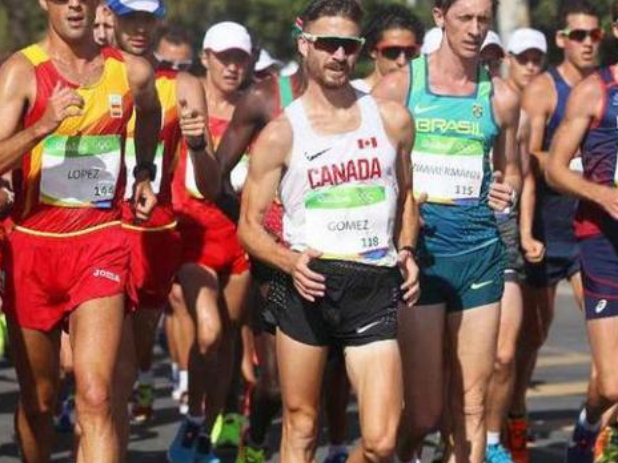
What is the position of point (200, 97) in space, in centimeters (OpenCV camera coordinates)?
(-47, -58, 923)

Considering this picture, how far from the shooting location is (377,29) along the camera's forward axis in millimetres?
10072

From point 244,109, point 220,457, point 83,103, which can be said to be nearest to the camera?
point 83,103

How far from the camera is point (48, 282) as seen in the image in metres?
7.75

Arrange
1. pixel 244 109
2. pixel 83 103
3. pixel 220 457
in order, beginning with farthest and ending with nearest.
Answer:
pixel 220 457, pixel 244 109, pixel 83 103

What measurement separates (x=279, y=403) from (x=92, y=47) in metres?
2.42

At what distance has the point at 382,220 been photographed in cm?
751

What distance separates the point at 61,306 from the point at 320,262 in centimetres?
100

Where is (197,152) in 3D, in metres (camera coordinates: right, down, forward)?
(-0.44, -0.32, 8.44)

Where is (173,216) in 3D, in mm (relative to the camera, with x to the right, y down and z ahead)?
(-682, -77, 10681)

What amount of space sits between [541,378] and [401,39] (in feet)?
20.6

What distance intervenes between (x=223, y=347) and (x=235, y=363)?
101 centimetres

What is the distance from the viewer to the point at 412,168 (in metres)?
7.97

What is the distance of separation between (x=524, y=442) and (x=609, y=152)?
2012mm

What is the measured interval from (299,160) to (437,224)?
47.0 inches

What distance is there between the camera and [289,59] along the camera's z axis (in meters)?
47.8

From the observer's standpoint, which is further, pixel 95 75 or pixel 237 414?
pixel 237 414

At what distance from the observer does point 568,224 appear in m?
11.5

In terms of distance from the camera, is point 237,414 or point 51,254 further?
point 237,414

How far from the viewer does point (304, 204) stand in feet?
24.6

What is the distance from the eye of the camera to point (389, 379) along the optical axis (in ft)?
24.3

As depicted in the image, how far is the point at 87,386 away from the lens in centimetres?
751
